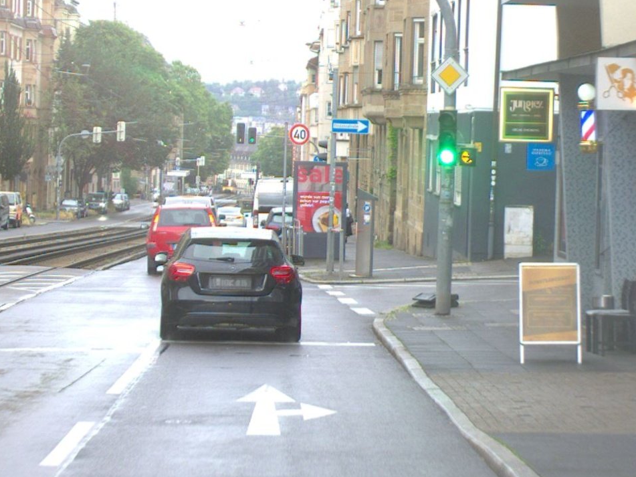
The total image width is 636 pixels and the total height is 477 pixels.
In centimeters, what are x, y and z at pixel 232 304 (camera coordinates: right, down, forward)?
(-103, 80, 2774)

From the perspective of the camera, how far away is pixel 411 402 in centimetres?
1973

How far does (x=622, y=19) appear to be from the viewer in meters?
25.6

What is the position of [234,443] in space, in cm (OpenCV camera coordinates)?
(-59, 144, 1616)

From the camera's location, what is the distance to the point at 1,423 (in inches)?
692

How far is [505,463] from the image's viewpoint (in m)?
14.9

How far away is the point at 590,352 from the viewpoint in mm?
25897

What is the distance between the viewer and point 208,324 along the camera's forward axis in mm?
27740

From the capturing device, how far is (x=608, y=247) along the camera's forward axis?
29955 mm

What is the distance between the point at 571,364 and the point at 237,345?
18.4ft

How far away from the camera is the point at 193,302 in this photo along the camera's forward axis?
91.0 ft

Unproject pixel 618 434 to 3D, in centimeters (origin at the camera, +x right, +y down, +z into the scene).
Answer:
(222, 144, 1697)

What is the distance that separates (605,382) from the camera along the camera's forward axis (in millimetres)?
21776
